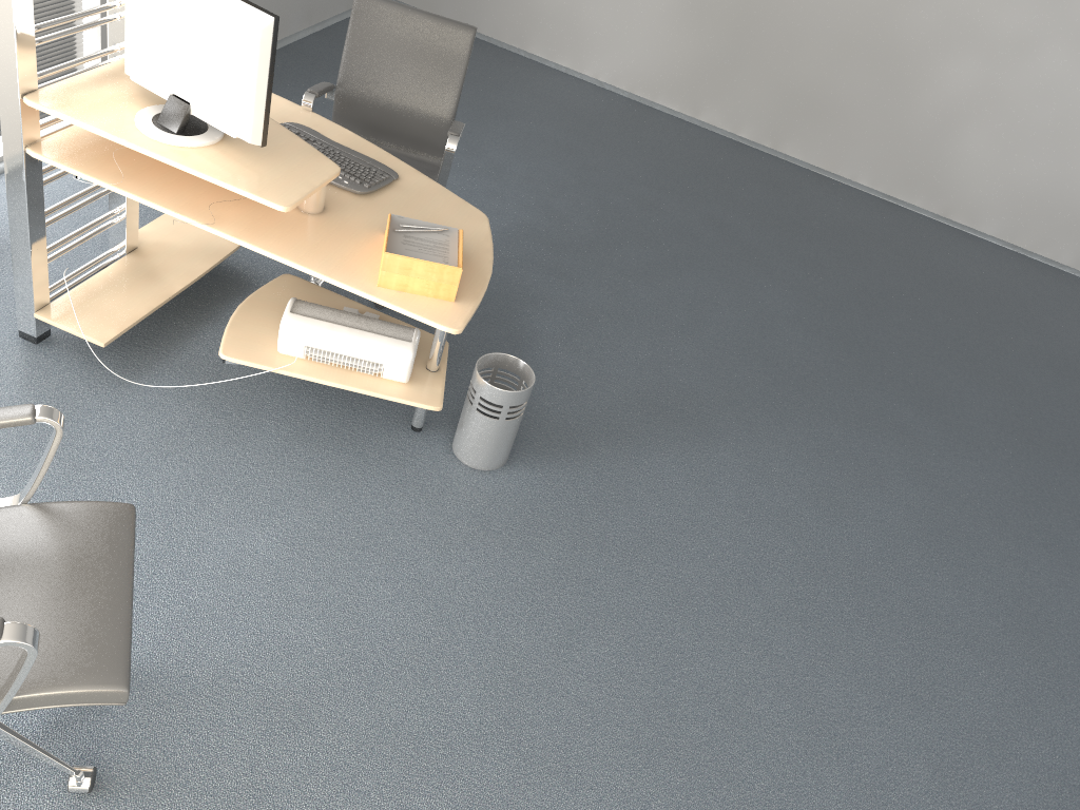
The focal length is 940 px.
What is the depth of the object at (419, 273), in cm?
280.2
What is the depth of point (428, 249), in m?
2.738
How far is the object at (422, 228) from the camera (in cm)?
285.2
